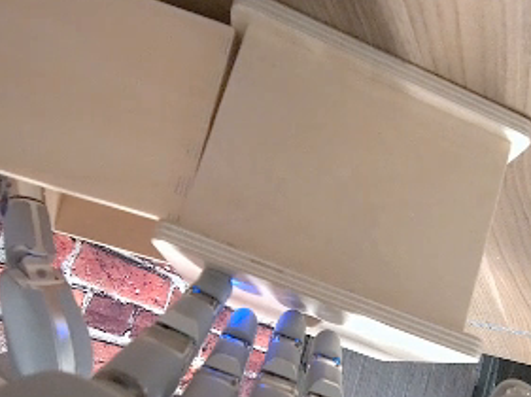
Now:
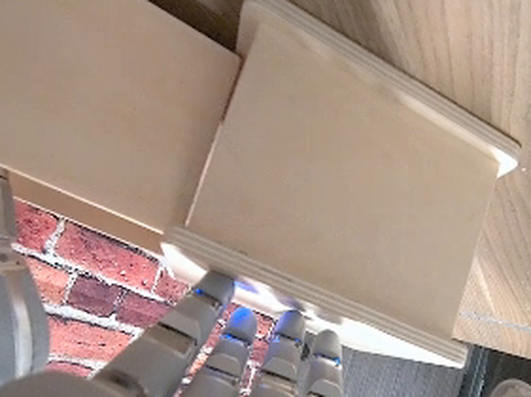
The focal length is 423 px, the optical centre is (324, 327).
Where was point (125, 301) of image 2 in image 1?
[139, 319]
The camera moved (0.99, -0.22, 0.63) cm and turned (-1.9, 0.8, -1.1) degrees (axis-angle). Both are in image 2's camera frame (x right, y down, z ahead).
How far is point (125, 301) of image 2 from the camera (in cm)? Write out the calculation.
Same point in image 1: (139, 319)
Lens distortion: small
Corrected for the turn = (139, 319) rotated by (1.9, -0.8, 1.1) degrees = (132, 301)
Parallax in x = 132 - 125 = 7 px, too small to triangulate
Estimated depth ≈ 78.9 cm
